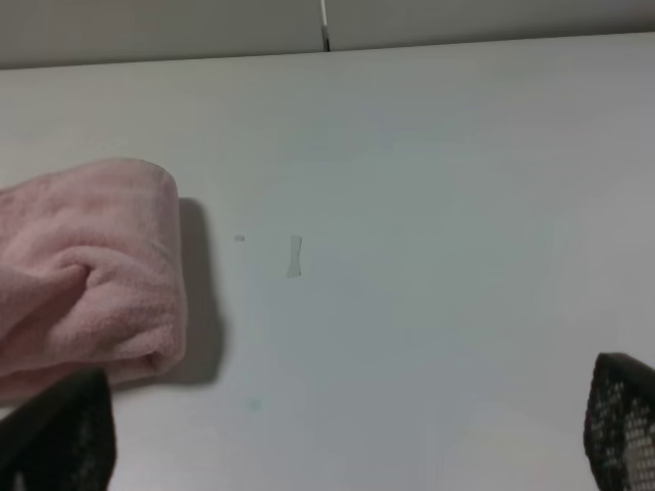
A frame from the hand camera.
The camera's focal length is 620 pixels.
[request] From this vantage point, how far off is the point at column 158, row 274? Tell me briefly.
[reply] Close to 416 mm.
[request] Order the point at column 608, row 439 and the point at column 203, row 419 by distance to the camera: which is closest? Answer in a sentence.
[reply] The point at column 608, row 439 is closest.
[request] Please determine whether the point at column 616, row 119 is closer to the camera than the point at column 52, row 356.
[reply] no
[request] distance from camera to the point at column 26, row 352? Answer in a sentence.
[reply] It's about 398 mm away.
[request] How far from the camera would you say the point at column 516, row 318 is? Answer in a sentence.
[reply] The depth is 427 mm.
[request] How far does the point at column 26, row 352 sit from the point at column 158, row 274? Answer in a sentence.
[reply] I get 93 mm.
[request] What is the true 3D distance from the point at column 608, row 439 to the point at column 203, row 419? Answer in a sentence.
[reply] That's roughly 337 mm.
